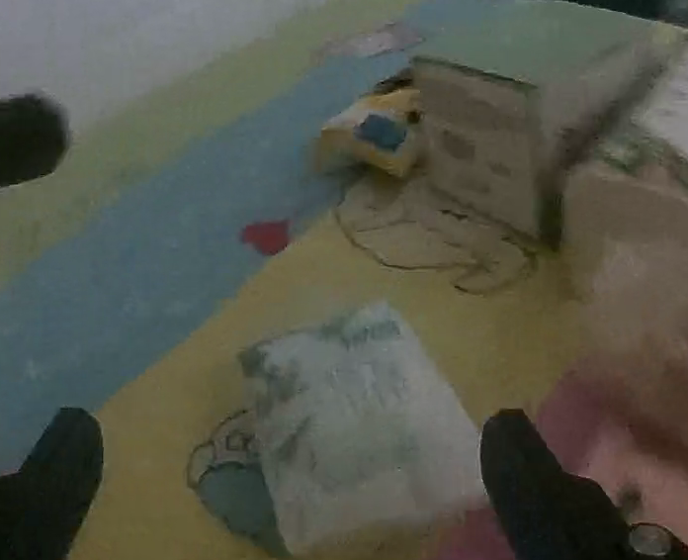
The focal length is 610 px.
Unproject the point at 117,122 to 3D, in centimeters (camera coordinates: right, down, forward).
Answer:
(-16.8, -11.7, 42.1)

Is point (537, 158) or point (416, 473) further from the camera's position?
point (537, 158)

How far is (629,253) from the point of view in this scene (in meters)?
0.161

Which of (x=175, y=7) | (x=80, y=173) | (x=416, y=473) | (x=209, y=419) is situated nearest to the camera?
(x=416, y=473)

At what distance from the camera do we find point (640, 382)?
0.472 ft

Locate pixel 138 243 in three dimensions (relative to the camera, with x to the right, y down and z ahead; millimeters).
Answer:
(-100, -17, 288)

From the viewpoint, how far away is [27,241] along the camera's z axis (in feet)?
1.034

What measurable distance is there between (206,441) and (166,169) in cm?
19.9

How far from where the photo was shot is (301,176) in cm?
30.2

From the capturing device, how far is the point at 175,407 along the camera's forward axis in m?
0.205

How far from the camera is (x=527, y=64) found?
20.1cm

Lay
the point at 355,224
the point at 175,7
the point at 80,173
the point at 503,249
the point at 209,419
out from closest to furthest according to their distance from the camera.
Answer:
the point at 209,419 < the point at 503,249 < the point at 355,224 < the point at 80,173 < the point at 175,7

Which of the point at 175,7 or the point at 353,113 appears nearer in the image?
the point at 353,113

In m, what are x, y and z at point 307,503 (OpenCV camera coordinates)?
(-0.008, 0.055, 0.143)

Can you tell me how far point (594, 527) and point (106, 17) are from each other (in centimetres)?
45.7

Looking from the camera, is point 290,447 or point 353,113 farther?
point 353,113

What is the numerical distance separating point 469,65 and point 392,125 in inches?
2.60

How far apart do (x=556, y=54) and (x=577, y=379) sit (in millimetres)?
115

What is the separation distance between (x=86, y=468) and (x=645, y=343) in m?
0.131

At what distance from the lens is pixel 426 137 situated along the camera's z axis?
0.819 feet

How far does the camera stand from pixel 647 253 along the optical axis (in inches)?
6.13

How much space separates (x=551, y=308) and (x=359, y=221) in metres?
0.095

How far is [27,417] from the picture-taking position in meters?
0.212
